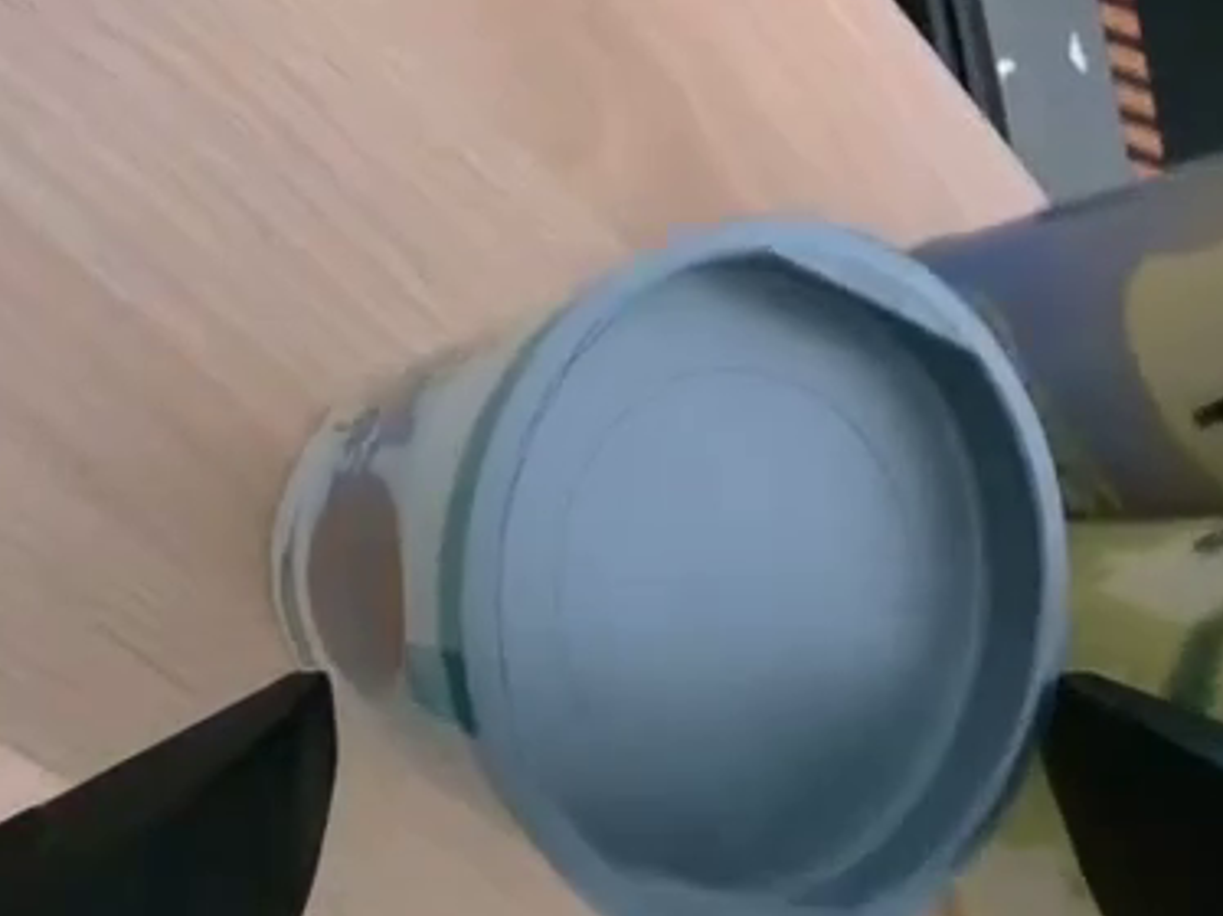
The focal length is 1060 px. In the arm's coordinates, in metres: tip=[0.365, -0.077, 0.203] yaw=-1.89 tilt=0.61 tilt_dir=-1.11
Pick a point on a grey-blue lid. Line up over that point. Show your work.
Grey-blue lid: pixel (734, 619)
Spot straight below the gripper: (711, 707)
Error right in the image ≈ -0.004 m
Error up in the image ≈ 0.010 m
Image right, in the arm's axes = (cos(yaw), sin(yaw)) = (cos(-1.89), sin(-1.89)) = (-0.314, -0.949)
Image up, in the arm's axes = (-sin(yaw), cos(yaw)) = (0.949, -0.314)
Move = error right × image right + error up × image up = -0.004 × (-0.314, -0.949) + 0.010 × (0.949, -0.314) = (0.011, 0.001) m
Goal = tip + move = (0.365, -0.077) + (0.011, 0.001) = (0.376, -0.076) m
Distance to move = √(0.011² + 0.001²) = 0.011 m
Lined up already (within 0.02 m)? 0.011 < 0.02, so yes
